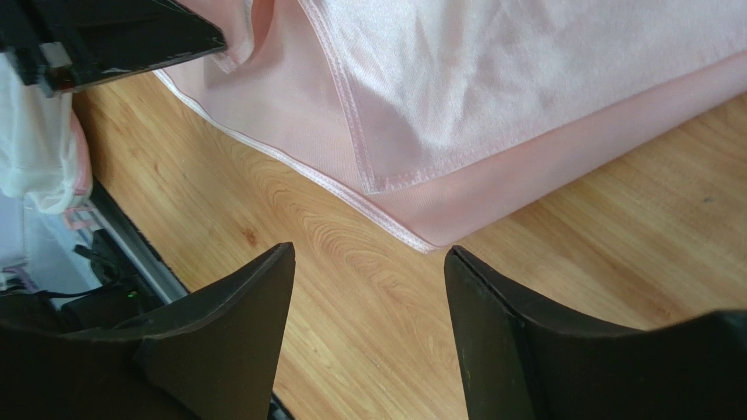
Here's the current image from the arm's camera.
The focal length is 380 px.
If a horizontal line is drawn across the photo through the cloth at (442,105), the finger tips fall below it.
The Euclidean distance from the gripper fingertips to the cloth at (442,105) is 8.8 cm.
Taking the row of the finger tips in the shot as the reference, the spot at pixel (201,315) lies below it.
